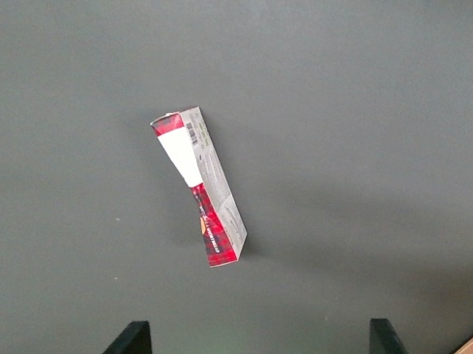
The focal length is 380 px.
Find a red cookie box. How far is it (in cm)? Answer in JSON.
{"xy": [198, 186], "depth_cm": 48.1}
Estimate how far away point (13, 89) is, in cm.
55.8
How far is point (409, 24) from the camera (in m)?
0.497
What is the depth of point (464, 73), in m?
0.512
